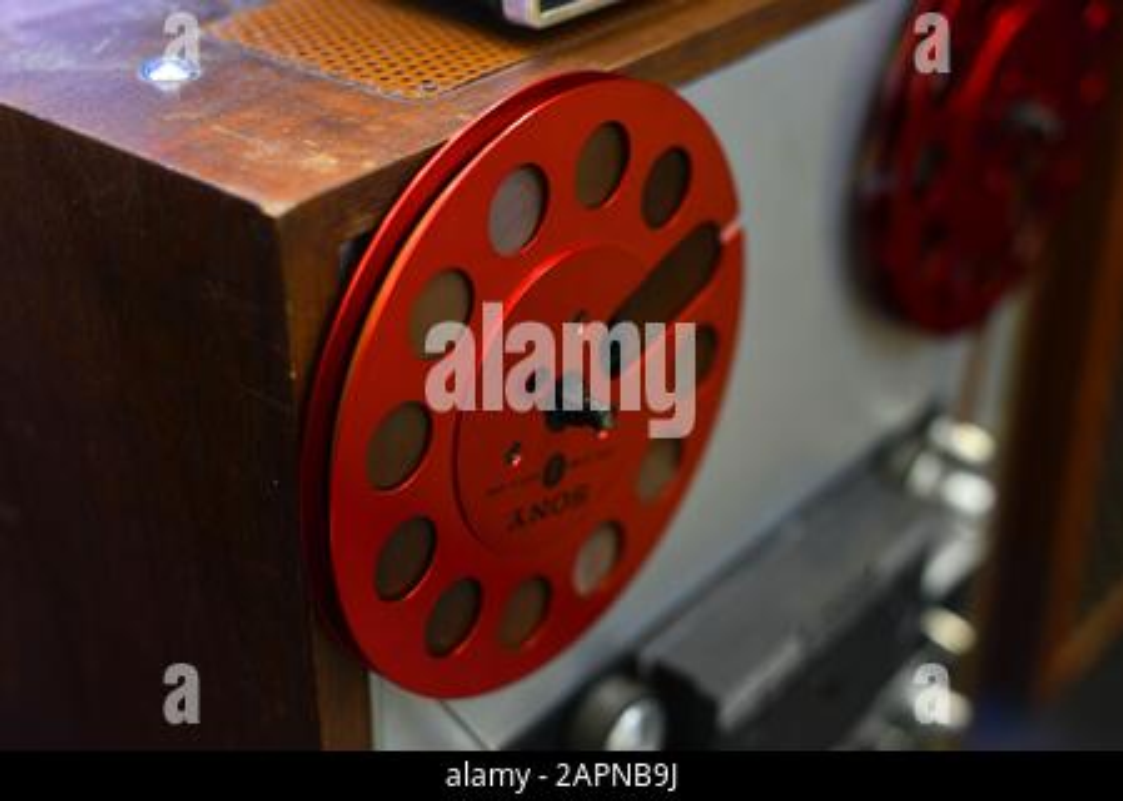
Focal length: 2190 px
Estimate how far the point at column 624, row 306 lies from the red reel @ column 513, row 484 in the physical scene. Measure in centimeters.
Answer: 6.2
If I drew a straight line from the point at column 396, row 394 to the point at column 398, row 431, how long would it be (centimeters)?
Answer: 1.8
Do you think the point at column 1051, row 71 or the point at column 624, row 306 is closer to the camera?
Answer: point at column 624, row 306
